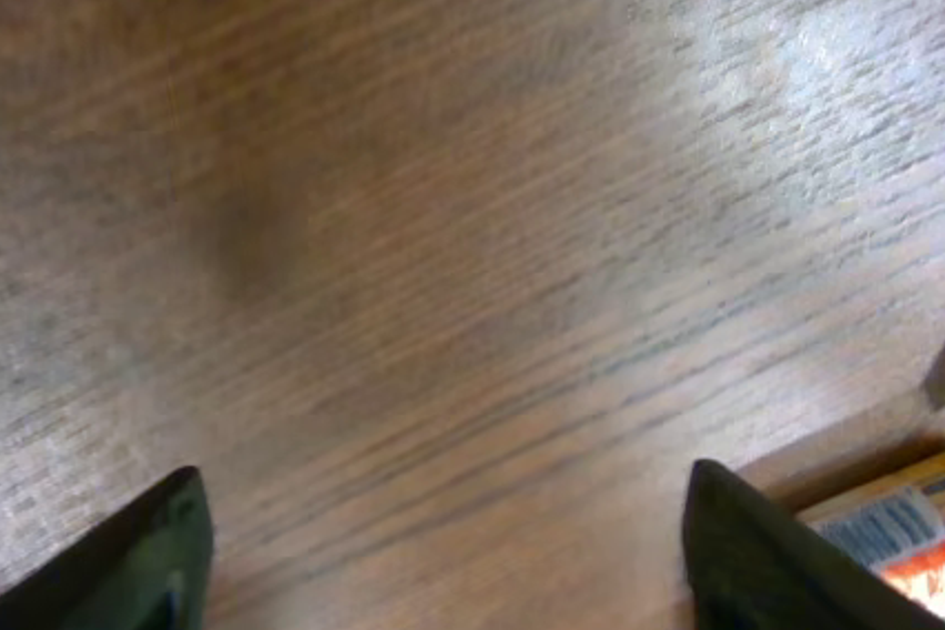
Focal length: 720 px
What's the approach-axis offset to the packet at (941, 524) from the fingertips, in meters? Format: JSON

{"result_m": 0.060}

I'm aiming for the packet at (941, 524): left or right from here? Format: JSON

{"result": "right"}

